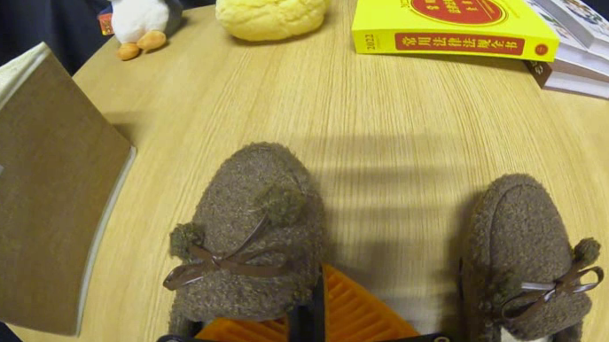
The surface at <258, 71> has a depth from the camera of 13.6 in.
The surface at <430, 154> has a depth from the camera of 10.0 in.
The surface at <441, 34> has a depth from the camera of 11.0 in.
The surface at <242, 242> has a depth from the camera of 4.7 in.
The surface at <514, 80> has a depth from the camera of 11.1 in.
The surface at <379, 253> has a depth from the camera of 8.5 in.
